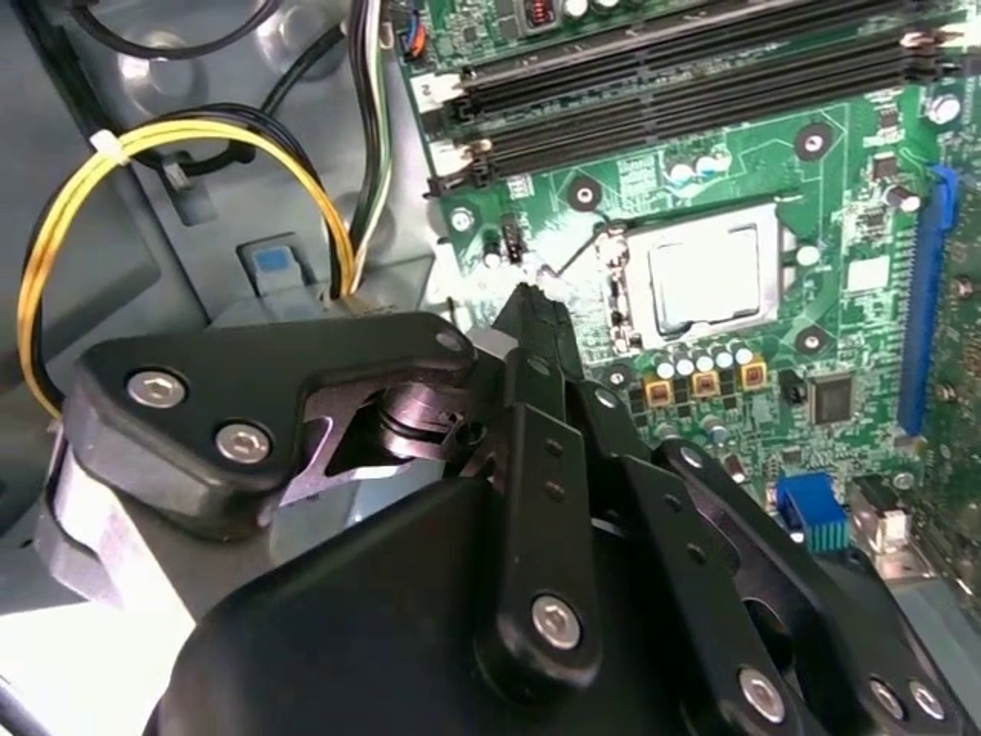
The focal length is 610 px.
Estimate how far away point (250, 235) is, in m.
0.234
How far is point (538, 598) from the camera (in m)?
0.065
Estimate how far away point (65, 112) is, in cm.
20.0
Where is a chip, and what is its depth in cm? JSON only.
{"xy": [833, 391], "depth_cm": 24.3}
